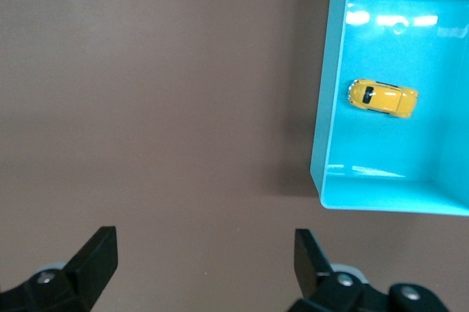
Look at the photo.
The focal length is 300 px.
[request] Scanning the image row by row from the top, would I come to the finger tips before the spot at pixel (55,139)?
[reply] No.
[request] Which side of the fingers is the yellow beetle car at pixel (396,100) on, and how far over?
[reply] Just about 268mm to the right.
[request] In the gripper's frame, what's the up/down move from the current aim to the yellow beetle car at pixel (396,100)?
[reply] Roughly 62mm up.
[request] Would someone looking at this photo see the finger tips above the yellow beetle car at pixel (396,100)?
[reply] No.
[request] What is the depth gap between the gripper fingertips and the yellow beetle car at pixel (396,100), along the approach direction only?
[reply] I'd say 299mm.
